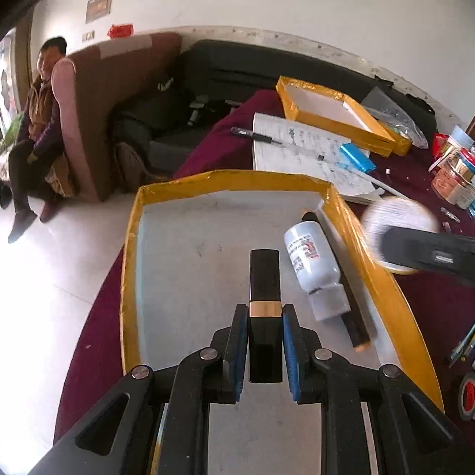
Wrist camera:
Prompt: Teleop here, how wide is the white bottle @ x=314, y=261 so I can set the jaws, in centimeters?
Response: 3.3 cm

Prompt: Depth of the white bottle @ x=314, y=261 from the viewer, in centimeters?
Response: 16.7 cm

